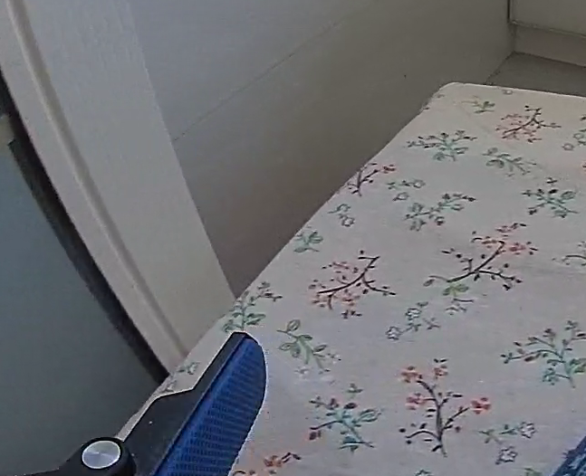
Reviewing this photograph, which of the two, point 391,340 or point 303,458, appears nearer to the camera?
point 303,458

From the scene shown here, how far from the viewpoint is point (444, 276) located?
35.4cm

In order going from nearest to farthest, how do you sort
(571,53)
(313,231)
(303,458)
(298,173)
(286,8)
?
(303,458) → (313,231) → (286,8) → (298,173) → (571,53)

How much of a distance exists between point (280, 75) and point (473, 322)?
33.2cm

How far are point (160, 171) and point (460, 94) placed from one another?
1.032 ft

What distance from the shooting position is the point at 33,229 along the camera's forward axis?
11.19 inches

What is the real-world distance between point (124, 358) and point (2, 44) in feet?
0.72

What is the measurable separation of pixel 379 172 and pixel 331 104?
222 mm

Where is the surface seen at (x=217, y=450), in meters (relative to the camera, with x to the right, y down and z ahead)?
(-0.015, 0.038, 0.097)

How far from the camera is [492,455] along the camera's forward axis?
0.26 metres

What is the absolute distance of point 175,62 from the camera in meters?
0.44

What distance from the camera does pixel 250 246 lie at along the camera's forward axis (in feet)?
1.96

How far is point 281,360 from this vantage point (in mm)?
332

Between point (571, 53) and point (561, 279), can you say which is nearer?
point (561, 279)

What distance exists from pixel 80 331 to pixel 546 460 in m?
0.28

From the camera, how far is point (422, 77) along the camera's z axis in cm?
78.6

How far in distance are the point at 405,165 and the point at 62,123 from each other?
0.905 ft

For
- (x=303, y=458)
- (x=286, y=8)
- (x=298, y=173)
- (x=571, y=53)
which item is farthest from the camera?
(x=571, y=53)

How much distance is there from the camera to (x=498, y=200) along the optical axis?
0.39 meters

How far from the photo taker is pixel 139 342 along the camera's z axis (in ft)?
1.17

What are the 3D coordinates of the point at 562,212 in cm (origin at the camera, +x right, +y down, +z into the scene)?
(18.9, -1.7, 36.1)

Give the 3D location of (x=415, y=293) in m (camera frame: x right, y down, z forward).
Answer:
(0.077, 0.036, 0.350)

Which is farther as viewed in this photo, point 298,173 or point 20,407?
point 298,173
